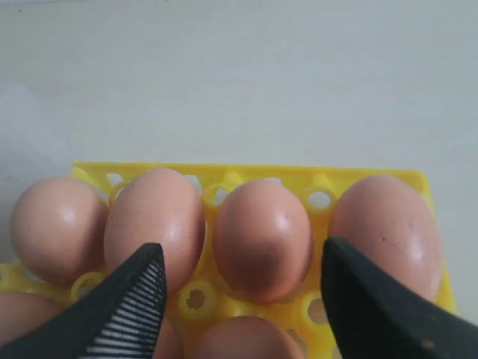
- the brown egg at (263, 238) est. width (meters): 0.039
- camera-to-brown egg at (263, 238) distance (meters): 0.133
